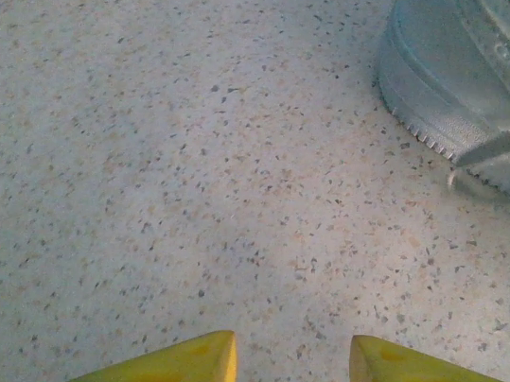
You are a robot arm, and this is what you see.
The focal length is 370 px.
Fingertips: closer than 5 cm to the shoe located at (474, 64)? no
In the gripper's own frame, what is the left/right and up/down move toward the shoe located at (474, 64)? right 6.5 cm, up 6.3 cm
